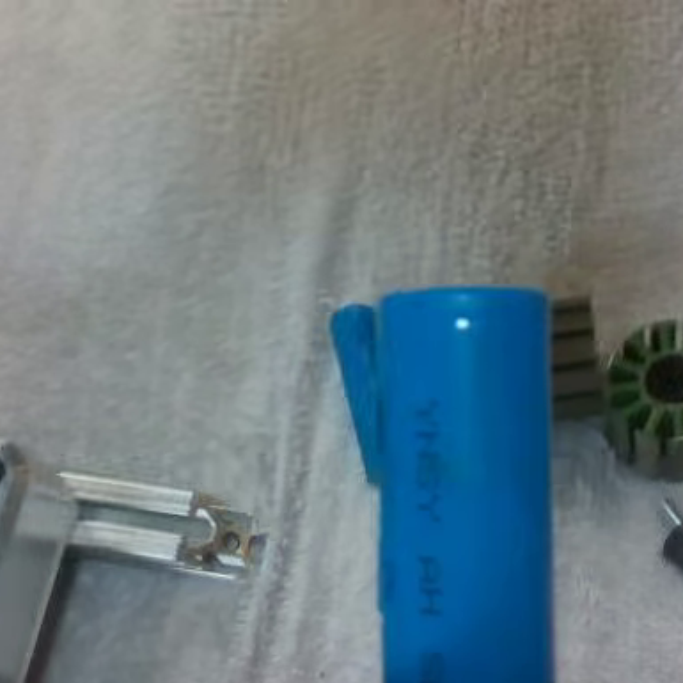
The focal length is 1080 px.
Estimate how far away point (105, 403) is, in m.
0.409
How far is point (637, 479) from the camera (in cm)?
36.0
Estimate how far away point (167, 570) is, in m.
0.379
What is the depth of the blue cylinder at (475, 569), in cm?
9.6
